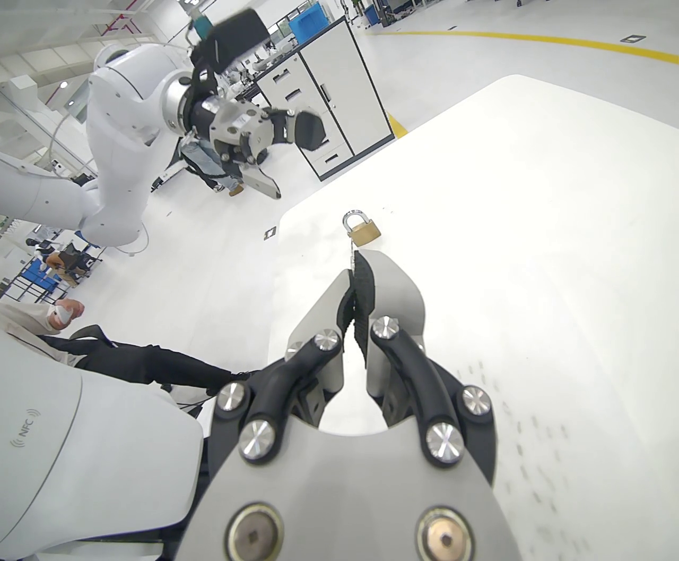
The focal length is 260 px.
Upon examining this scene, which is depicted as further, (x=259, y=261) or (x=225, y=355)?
(x=259, y=261)

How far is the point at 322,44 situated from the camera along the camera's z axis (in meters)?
1.65

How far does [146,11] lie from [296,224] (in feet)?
22.90

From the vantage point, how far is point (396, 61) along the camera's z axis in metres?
3.42

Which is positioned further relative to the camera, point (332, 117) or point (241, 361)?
point (332, 117)

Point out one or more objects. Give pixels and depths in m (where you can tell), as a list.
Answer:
- padlock (365,232): 0.398 m
- key (352,254)

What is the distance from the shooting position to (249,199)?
2948 mm

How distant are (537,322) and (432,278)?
0.372 feet

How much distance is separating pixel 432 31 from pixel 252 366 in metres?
4.88

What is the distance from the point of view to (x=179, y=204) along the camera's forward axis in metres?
4.43

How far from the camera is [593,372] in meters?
0.18

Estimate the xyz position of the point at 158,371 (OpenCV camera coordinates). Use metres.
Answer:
(-0.871, 0.480, 1.093)

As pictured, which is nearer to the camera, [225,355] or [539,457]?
[539,457]

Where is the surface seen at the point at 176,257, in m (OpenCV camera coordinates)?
(-2.057, -0.107, 2.941)

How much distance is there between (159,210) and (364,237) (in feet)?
18.67

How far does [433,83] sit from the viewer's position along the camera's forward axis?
2402 mm

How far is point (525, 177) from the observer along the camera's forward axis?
0.33 metres

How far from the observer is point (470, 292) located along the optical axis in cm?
27.1
